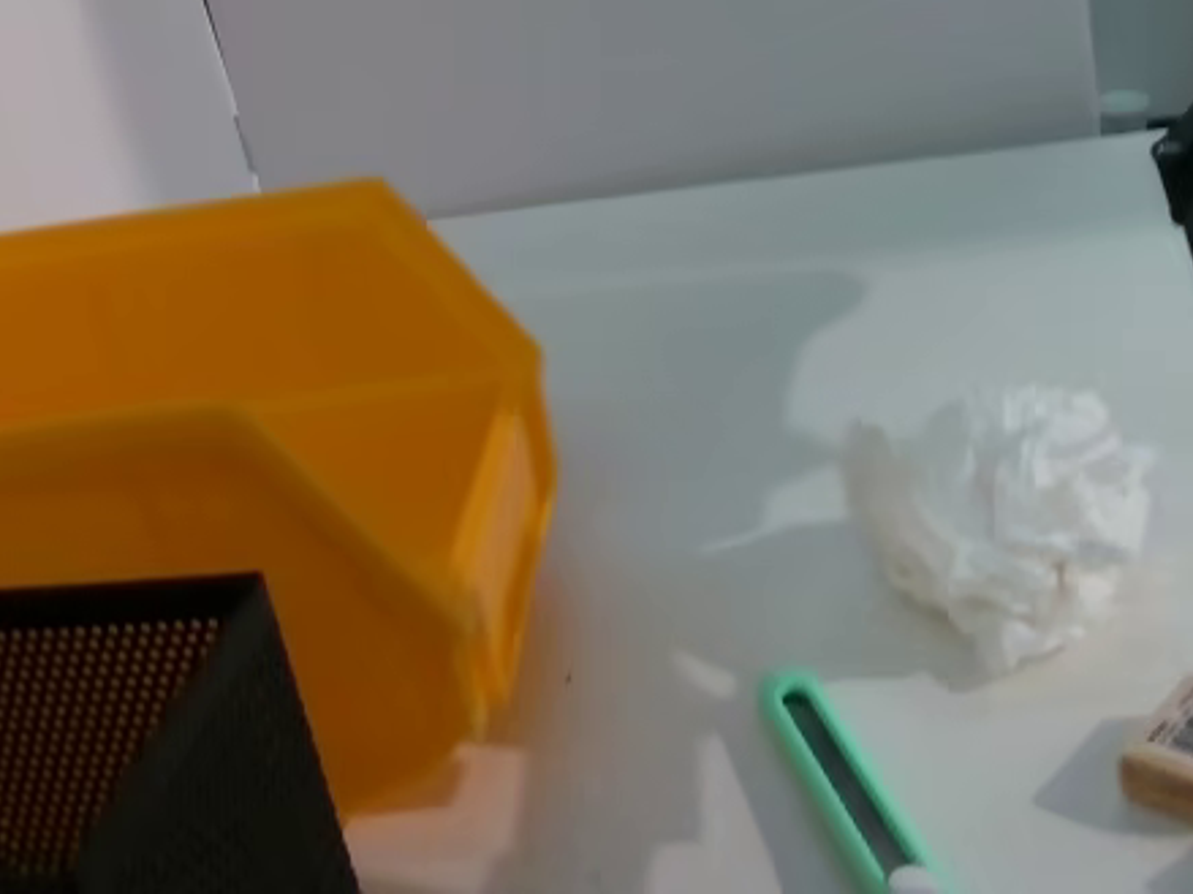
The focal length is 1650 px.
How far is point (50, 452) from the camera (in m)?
0.342
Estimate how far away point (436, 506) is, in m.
0.455
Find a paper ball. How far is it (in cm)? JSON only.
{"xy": [1006, 517], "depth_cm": 40.1}
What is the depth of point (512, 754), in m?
0.406
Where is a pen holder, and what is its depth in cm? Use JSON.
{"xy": [33, 735], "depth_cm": 30.9}
